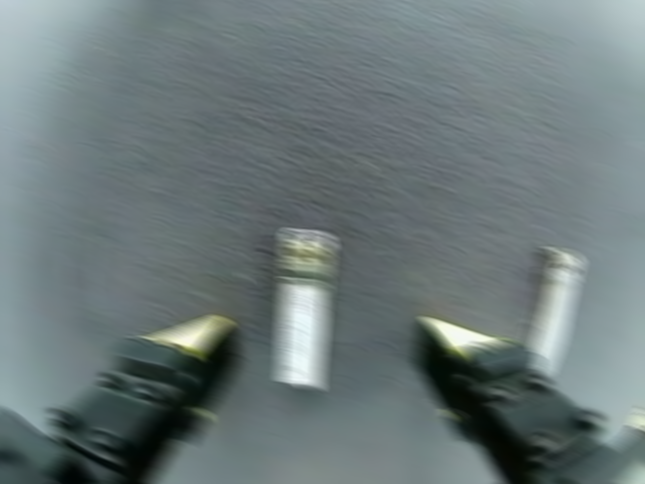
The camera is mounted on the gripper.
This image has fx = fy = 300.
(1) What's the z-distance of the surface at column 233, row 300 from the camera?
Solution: I'd estimate 10.3 cm.
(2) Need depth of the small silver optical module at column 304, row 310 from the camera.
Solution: About 9.7 cm.
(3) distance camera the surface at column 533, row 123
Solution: 9.6 cm from the camera.
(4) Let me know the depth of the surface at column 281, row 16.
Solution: 9.4 cm or so.
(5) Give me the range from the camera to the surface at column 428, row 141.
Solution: Approximately 9.7 cm.
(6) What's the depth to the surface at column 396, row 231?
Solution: The camera is 10.0 cm from the surface at column 396, row 231.
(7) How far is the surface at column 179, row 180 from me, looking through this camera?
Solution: Maybe 10.0 cm.
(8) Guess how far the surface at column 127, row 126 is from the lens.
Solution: The depth is 9.8 cm.
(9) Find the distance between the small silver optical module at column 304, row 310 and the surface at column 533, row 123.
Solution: approx 11.7 cm
